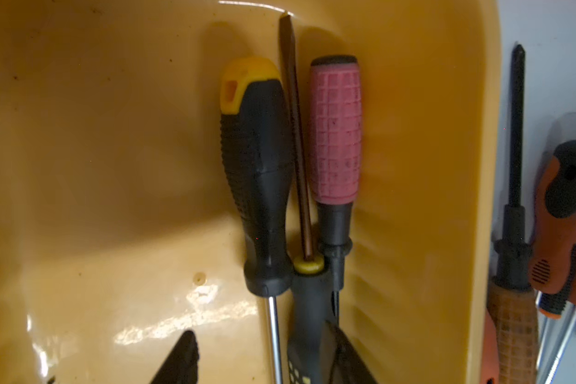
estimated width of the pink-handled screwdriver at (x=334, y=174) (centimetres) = 1.8
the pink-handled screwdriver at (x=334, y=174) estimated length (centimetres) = 10.4
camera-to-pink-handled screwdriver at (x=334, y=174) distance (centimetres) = 12.3
